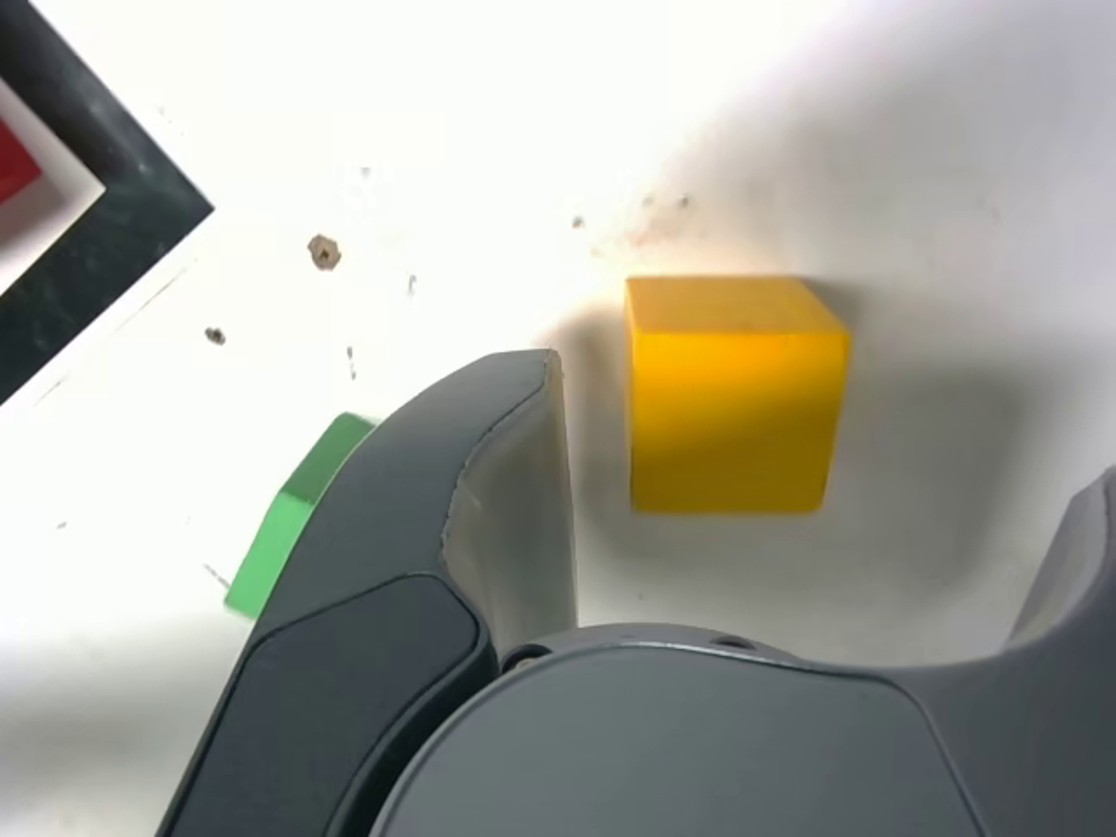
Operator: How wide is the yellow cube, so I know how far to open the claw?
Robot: ~1.6 inches
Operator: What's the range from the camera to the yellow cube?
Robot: ~4.9 inches
